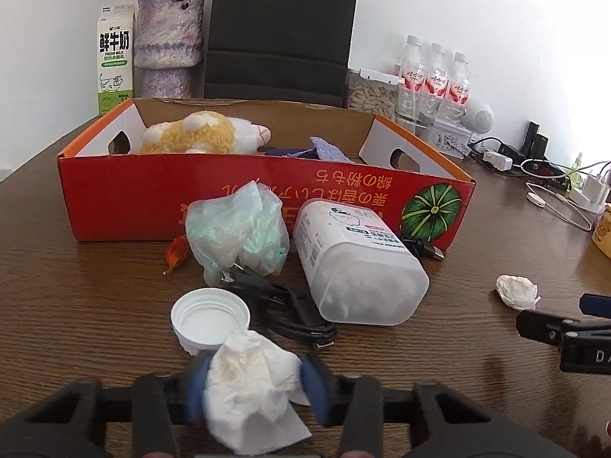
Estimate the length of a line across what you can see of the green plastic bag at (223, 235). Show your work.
True size: about 5.7 cm
Edge pixels: (189, 242), (285, 223)
Size in pixels = sqrt((285 - 189)^2 + (242 - 223)^2) = 98 px
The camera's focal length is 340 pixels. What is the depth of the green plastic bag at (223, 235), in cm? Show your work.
Depth = focal length * true size / size in pixels = 340 * 5.7 / 98 = 19.8 cm
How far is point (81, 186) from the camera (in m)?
0.21
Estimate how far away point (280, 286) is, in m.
0.20
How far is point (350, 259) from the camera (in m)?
0.18
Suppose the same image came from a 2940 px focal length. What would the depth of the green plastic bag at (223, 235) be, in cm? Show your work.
Depth = focal length * true size / size in pixels = 2940 * 5.7 / 98 = 171.0 cm
